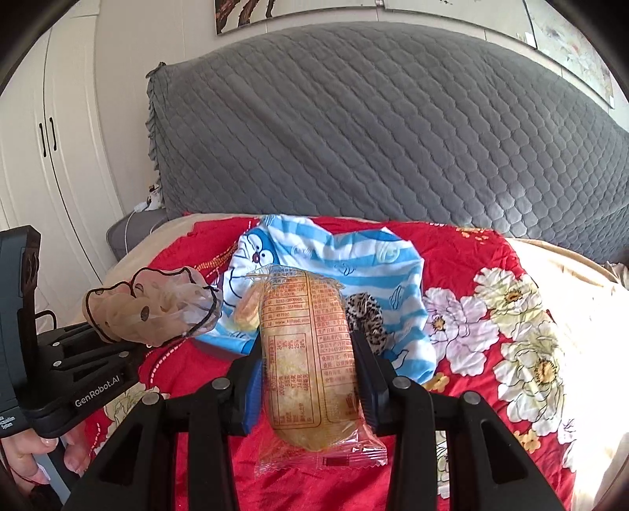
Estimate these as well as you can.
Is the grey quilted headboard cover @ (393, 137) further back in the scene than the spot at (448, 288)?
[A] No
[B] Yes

B

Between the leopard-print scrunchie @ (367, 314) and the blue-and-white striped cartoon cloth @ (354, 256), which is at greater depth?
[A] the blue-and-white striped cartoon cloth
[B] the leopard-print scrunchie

A

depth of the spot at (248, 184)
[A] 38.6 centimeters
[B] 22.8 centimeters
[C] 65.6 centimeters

C

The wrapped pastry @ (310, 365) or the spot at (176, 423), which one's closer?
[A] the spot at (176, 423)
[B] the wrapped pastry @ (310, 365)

A

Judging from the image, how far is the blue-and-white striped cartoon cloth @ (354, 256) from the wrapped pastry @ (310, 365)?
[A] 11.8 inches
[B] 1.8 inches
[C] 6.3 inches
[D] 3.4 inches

A

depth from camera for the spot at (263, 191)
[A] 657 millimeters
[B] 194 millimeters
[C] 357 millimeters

A

